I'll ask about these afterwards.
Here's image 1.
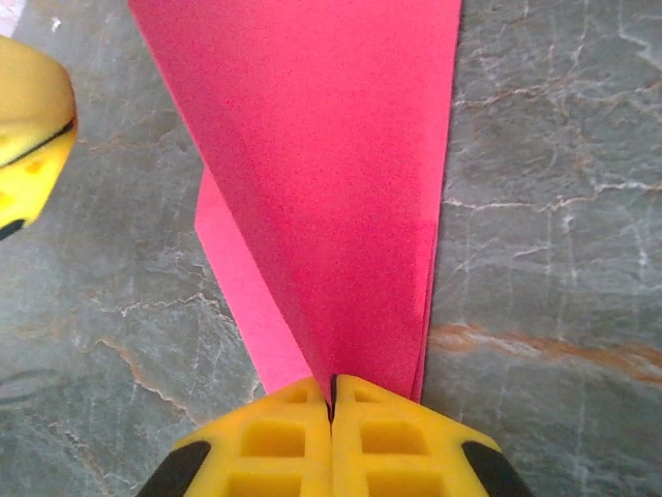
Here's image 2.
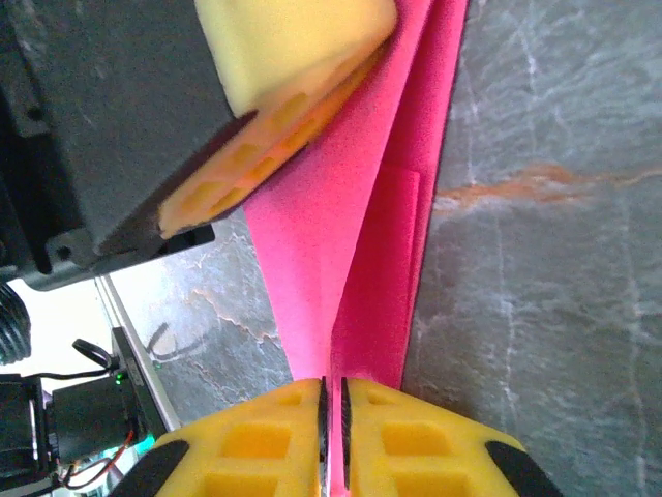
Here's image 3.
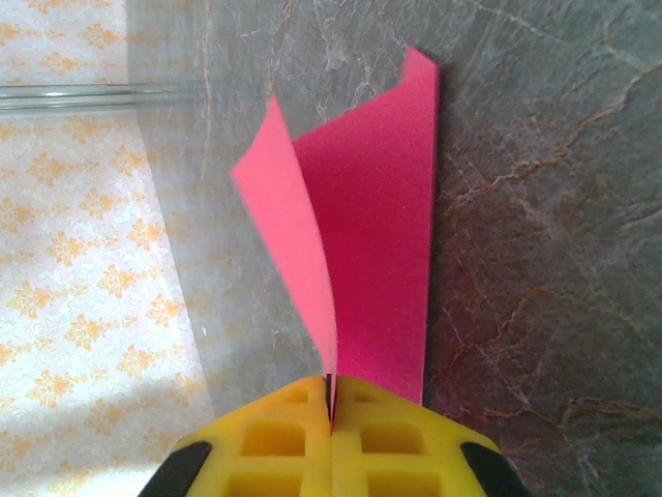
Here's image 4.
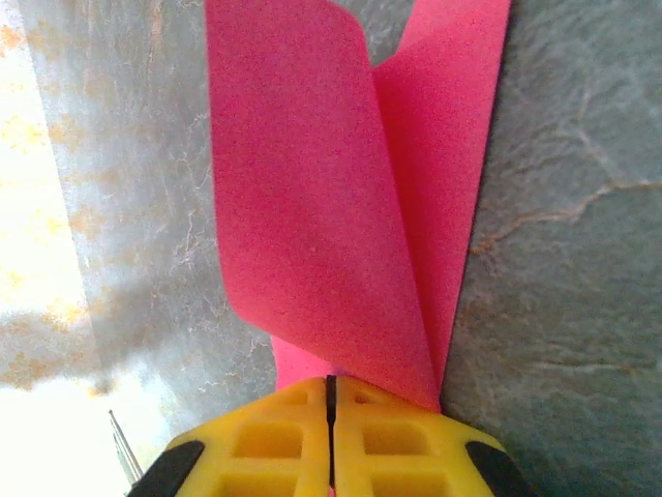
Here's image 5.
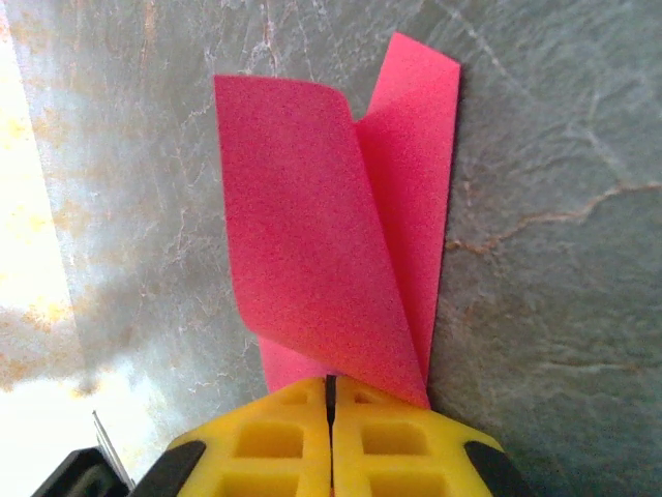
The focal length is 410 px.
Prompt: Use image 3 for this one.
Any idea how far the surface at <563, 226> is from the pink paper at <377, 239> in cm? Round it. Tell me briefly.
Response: 6 cm or so.

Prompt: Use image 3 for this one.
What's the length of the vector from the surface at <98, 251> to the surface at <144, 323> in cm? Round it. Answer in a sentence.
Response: The distance is about 15 cm.

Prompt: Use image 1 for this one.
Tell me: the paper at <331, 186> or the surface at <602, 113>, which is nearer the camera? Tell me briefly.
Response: The surface at <602, 113>, it seems.

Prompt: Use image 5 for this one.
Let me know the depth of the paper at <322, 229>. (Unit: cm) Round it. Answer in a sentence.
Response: The depth is 6 cm.

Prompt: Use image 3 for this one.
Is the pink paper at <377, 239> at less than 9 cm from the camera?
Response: No.

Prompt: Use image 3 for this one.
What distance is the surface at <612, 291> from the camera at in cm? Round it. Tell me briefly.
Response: Roughly 8 cm from the viewpoint.

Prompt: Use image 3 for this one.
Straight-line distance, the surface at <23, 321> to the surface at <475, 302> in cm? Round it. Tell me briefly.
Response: Best guess: 74 cm.

